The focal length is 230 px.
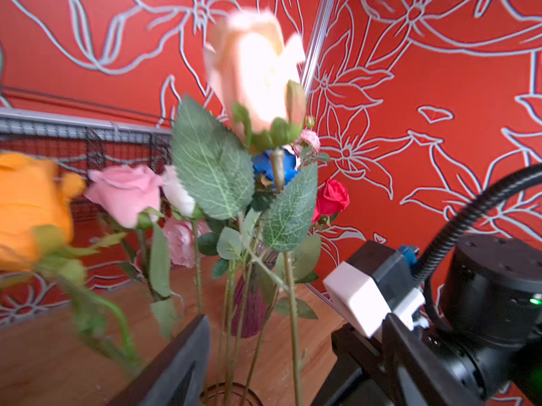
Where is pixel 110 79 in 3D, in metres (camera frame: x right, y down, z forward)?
(-0.307, -0.225, 0.471)

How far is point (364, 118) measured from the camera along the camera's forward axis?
2.246 ft

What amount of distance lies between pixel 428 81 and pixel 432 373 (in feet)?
2.326

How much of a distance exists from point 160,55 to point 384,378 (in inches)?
24.45

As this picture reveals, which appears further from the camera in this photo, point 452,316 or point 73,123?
point 73,123

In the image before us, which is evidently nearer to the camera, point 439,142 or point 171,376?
point 171,376

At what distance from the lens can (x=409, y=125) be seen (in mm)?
598

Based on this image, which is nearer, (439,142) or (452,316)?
(452,316)

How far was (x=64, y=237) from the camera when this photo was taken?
0.519 ft

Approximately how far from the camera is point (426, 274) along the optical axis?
0.140 meters

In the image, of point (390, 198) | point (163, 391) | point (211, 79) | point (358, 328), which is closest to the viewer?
point (163, 391)

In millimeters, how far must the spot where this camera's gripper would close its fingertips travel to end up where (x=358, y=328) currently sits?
63

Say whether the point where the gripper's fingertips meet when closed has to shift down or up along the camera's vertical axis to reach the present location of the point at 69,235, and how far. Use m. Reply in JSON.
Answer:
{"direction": "up", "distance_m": 0.029}

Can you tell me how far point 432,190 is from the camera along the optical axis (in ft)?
1.891

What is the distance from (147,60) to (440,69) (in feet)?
2.272

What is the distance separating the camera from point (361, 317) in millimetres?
126

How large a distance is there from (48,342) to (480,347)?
0.705 meters

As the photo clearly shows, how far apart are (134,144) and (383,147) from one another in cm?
65.3

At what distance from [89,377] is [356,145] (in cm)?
81.1

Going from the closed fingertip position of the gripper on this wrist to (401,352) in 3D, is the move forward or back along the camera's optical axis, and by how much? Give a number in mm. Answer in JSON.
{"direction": "back", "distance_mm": 20}

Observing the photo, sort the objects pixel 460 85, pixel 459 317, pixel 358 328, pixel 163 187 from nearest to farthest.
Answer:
pixel 358 328, pixel 459 317, pixel 163 187, pixel 460 85

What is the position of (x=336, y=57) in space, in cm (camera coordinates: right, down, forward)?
(22.1, -45.6, 72.8)

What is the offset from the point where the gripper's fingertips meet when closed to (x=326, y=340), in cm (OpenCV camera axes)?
(15.0, 31.2, 54.1)

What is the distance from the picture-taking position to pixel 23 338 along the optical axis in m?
0.509

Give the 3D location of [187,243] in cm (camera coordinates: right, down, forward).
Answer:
(-10.4, 4.7, 30.6)

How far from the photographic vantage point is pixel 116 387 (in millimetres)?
462

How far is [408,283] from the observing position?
0.446 feet
